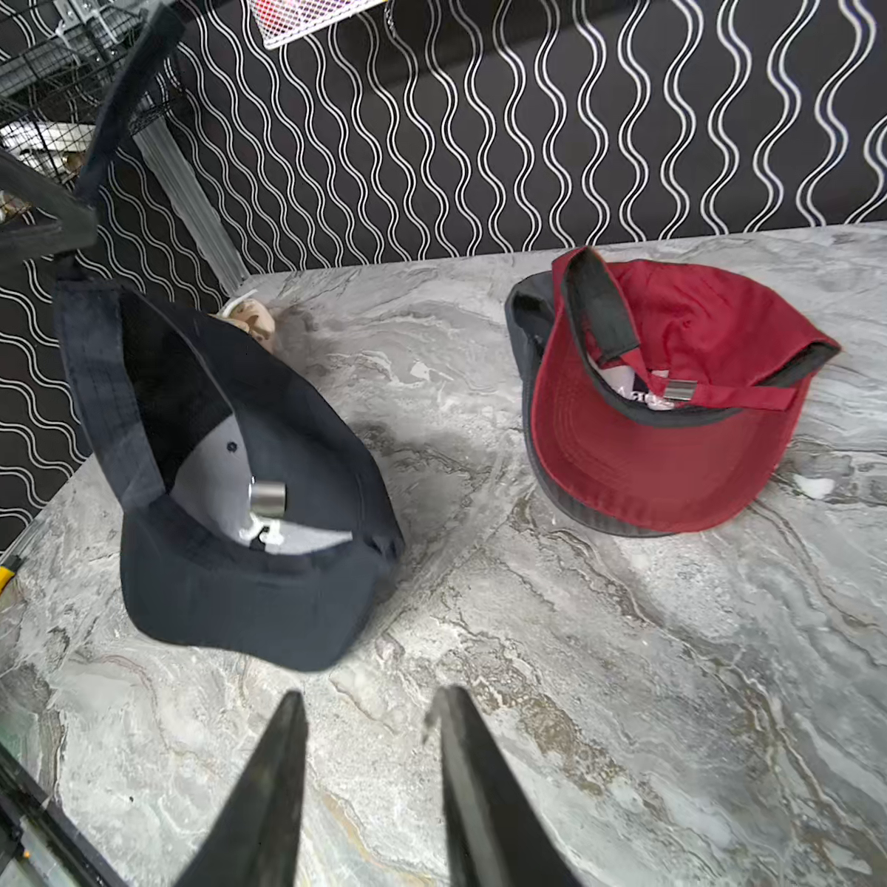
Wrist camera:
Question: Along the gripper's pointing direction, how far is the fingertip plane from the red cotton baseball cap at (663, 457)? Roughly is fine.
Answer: around 0.27m

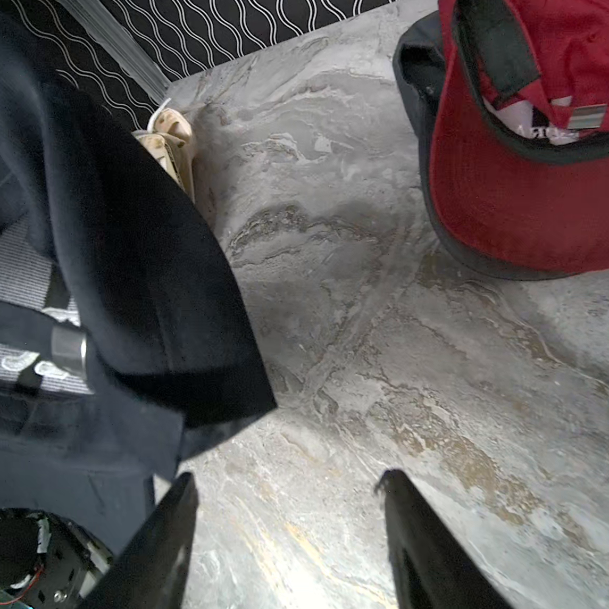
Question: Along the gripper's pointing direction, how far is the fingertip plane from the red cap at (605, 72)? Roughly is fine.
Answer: around 0.25m

